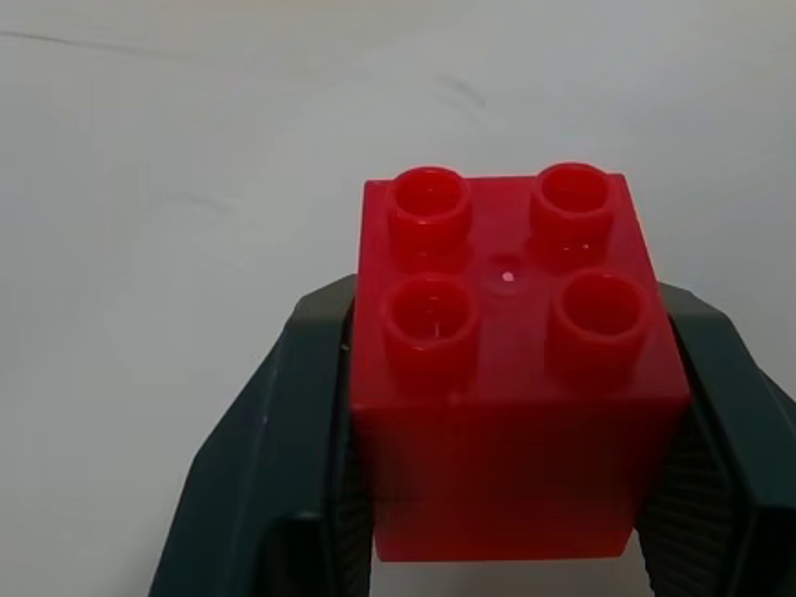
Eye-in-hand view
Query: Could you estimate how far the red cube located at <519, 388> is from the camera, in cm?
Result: 6.4cm
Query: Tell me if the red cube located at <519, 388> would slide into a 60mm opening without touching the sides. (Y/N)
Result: Y
